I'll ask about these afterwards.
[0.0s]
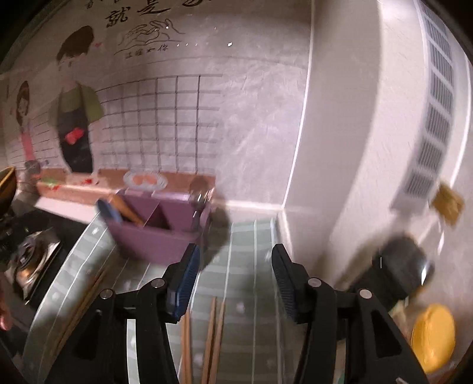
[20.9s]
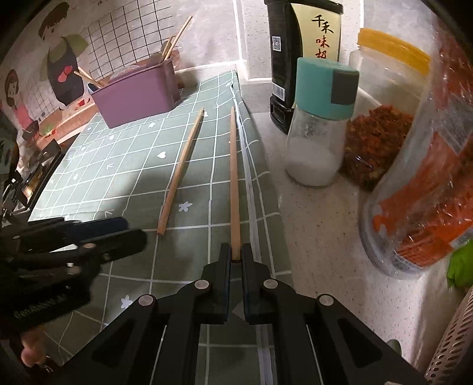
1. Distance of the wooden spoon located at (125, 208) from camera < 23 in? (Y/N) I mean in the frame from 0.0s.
Y
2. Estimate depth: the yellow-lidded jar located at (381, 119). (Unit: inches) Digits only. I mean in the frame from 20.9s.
5.5
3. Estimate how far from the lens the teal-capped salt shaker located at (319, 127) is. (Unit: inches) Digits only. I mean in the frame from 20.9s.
4.9
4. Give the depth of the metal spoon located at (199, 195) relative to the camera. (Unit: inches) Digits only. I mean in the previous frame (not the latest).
11.3
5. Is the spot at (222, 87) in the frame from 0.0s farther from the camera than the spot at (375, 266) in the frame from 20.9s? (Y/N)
Y
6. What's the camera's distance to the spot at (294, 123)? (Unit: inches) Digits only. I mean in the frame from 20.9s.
5.8
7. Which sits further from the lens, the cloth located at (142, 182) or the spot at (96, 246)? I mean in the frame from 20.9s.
cloth located at (142, 182)
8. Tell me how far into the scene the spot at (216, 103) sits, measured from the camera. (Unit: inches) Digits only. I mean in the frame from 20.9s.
11.6
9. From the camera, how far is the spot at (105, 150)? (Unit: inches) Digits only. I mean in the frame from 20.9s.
10.4
